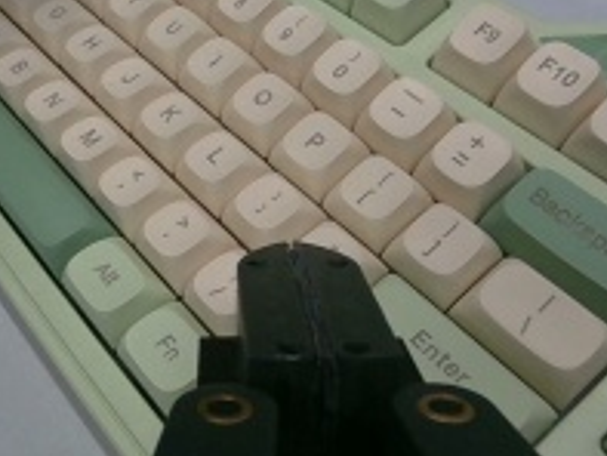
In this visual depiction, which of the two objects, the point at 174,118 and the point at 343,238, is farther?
the point at 174,118

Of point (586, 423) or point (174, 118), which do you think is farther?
point (174, 118)

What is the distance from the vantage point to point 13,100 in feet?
0.578

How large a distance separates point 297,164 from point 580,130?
6.0 centimetres

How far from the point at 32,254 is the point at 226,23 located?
0.079 metres

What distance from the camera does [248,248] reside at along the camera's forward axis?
0.150 m

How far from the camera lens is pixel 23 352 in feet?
0.542

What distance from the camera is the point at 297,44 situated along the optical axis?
0.169 meters

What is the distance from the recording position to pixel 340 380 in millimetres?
74

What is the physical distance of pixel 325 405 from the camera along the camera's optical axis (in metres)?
0.074

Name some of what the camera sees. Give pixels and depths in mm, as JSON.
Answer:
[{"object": "keyboard", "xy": [229, 57], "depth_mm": 173}]

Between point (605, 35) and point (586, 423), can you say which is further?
point (605, 35)

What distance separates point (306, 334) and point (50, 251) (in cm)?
9.2

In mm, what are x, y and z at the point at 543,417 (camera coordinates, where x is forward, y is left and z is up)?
(124, -43, -34)

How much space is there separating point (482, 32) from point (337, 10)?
0.134 feet

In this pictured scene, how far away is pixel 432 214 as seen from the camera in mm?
143

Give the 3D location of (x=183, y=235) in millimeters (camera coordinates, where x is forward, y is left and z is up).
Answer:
(147, 27, -2)

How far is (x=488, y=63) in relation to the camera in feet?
0.517
